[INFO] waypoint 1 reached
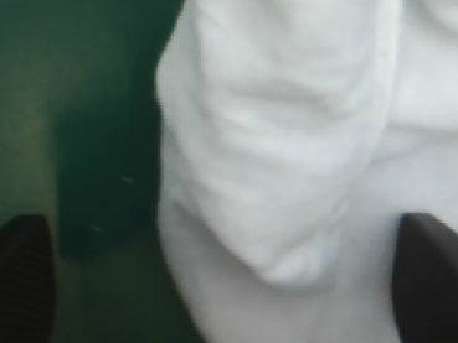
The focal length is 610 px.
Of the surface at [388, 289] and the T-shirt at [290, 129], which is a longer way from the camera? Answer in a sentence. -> Ranking the surface at [388, 289] and the T-shirt at [290, 129] by depth, the farther comes out as the surface at [388, 289].
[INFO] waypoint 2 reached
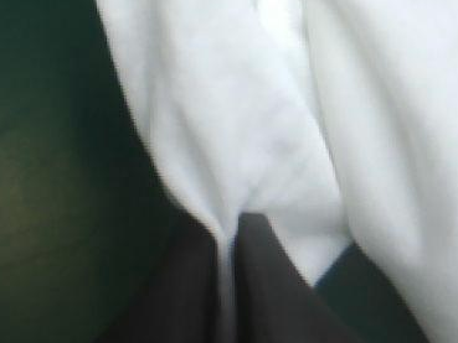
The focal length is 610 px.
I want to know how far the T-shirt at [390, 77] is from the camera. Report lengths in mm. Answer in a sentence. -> The T-shirt at [390, 77] lies at roughly 137 millimetres from the camera.
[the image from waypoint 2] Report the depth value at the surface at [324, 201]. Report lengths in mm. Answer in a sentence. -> The surface at [324, 201] appears at a camera distance of 141 millimetres.
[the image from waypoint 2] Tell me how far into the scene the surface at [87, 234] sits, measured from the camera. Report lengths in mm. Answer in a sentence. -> Relative to the camera, the surface at [87, 234] sits at a depth of 160 millimetres.
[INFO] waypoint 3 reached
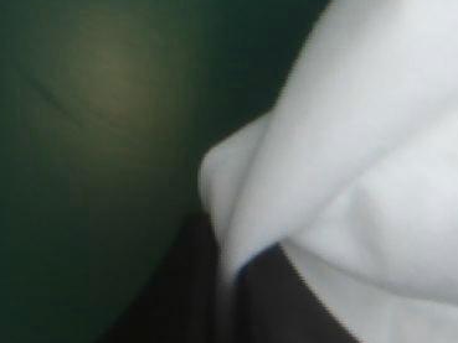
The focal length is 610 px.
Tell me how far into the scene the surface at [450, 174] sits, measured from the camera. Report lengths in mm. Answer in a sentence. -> Looking through the camera, the surface at [450, 174] is about 149 millimetres away.
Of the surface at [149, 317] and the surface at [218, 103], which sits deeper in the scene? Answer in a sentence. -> Of the pair the surface at [149, 317] and the surface at [218, 103], the one farther out is the surface at [218, 103].
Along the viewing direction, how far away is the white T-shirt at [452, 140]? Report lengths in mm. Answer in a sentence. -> The z-distance from the camera to the white T-shirt at [452, 140] is 149 millimetres.
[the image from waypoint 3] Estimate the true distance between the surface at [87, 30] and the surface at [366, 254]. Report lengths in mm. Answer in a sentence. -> The straight-line distance between the surface at [87, 30] and the surface at [366, 254] is 97 millimetres.
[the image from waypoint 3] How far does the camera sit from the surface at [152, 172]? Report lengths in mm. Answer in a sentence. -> The camera is separated from the surface at [152, 172] by 179 millimetres.
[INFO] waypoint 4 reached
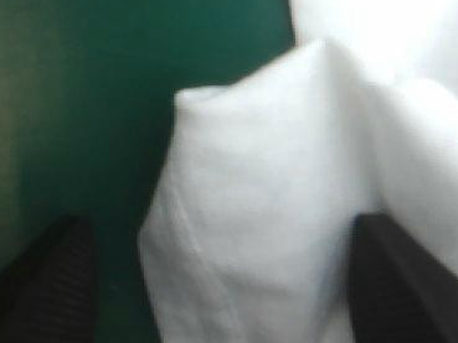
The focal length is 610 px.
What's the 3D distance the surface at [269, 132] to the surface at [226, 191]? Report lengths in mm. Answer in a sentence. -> The real-world distance between the surface at [269, 132] and the surface at [226, 191] is approximately 13 millimetres.
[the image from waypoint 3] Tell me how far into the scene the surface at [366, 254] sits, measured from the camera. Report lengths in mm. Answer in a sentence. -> The surface at [366, 254] is at a depth of 149 millimetres.
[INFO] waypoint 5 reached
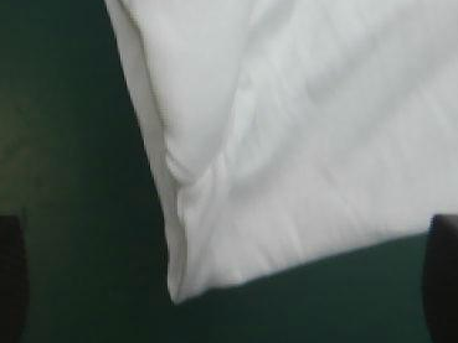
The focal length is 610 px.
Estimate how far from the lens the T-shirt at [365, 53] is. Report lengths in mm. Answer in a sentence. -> The scene depth at the T-shirt at [365, 53] is 221 millimetres.
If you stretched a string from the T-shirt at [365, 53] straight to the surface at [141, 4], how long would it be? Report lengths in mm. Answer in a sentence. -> distance from the T-shirt at [365, 53] to the surface at [141, 4] is roughly 84 millimetres
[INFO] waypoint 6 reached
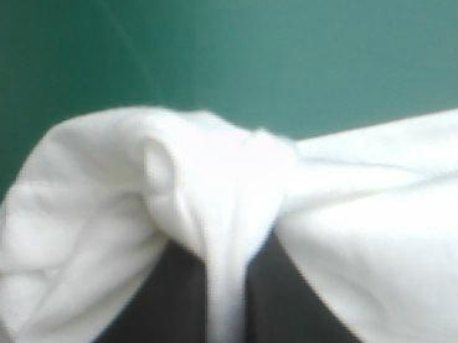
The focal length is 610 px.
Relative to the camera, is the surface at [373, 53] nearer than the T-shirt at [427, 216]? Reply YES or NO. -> NO.
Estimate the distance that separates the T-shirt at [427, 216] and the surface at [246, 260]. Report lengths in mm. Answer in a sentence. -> The segment joining the T-shirt at [427, 216] and the surface at [246, 260] has a length of 87 millimetres.
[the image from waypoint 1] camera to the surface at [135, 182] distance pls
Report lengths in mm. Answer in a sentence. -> The scene depth at the surface at [135, 182] is 127 millimetres.
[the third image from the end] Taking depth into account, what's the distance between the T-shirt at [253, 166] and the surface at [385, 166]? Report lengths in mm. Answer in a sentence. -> The 3D distance between the T-shirt at [253, 166] and the surface at [385, 166] comes to 24 millimetres.
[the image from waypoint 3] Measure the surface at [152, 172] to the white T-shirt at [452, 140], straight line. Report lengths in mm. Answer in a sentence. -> As the crow flies, the surface at [152, 172] to the white T-shirt at [452, 140] is 82 millimetres.
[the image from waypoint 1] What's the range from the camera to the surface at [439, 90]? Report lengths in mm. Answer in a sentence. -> The distance between the lens and the surface at [439, 90] is 101 millimetres.
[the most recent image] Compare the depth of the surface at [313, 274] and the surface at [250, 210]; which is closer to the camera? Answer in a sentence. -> The nearer to the camera, of the surface at [313, 274] and the surface at [250, 210], is the surface at [250, 210].
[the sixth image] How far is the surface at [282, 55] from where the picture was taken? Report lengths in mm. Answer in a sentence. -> Seen from the camera, the surface at [282, 55] lies at a depth of 202 millimetres.
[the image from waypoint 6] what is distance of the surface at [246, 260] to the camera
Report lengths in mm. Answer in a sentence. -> The surface at [246, 260] has a depth from the camera of 99 millimetres.
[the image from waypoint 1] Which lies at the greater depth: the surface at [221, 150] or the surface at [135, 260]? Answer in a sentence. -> Measured from the camera, the farther of the surface at [221, 150] and the surface at [135, 260] is the surface at [135, 260].
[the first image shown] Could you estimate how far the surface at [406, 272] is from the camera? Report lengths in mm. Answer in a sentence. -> The camera sees the surface at [406, 272] at a depth of 116 millimetres.
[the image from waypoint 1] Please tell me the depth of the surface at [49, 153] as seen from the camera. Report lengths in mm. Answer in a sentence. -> Measured from the camera, the surface at [49, 153] is 127 millimetres away.
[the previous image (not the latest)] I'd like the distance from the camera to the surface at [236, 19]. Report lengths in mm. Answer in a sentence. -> Along the camera's viewing axis, the surface at [236, 19] is 214 millimetres out.
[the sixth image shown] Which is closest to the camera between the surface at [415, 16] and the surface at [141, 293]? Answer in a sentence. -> Looking at the surface at [415, 16] and the surface at [141, 293], what sits nearer the lens is the surface at [141, 293].
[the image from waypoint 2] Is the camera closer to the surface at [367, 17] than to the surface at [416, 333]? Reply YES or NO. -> YES.
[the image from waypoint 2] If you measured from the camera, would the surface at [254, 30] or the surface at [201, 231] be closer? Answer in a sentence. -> Of the surface at [254, 30] and the surface at [201, 231], nearest the camera position is the surface at [201, 231].
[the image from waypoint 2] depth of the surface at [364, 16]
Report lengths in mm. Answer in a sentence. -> The distance between the lens and the surface at [364, 16] is 135 millimetres.
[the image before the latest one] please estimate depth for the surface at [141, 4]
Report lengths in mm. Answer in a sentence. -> The distance from the camera to the surface at [141, 4] is 196 millimetres.
